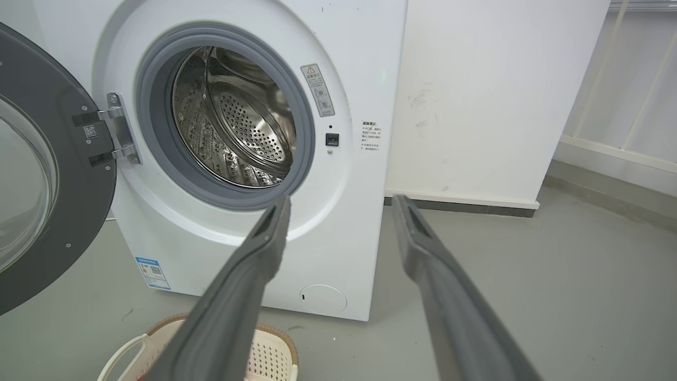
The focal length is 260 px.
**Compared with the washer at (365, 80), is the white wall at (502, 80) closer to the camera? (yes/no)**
No.

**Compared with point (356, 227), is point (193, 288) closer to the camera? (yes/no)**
No.

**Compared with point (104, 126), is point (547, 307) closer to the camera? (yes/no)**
No.

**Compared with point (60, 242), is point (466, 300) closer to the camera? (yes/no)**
Yes.

